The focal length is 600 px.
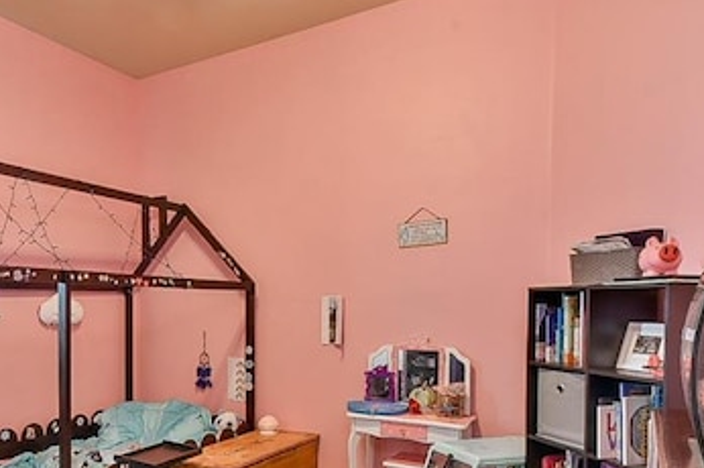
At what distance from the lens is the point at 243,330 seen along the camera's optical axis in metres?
3.80

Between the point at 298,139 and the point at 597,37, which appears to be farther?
the point at 298,139

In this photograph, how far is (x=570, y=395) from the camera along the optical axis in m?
2.46

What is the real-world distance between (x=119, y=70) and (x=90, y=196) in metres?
0.98

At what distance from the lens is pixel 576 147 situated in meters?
3.00

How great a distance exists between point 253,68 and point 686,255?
8.71 ft

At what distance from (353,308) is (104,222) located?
1794mm

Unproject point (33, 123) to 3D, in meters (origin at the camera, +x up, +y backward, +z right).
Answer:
(0.68, -3.50, -1.95)

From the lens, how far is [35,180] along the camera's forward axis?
9.11ft

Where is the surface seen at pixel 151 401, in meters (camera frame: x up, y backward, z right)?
(-1.16, -3.91, -1.40)

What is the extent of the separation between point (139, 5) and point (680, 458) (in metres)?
3.23

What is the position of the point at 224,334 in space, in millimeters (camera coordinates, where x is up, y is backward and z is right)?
(-669, -3852, -854)

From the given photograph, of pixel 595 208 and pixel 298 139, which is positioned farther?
pixel 298 139

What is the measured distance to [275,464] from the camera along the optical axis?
3.09m

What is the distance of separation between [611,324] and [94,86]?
3.40m

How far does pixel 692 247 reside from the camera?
2.46 m

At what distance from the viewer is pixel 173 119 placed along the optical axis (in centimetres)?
418

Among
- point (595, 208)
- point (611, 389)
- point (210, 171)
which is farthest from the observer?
point (210, 171)

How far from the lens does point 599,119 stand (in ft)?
9.51

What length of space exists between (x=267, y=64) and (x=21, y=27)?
58.7 inches

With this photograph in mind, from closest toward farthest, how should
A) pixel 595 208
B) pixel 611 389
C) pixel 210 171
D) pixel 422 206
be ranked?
pixel 611 389 < pixel 595 208 < pixel 422 206 < pixel 210 171

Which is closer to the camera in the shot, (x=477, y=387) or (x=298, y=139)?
(x=477, y=387)

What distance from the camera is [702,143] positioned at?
8.13 feet
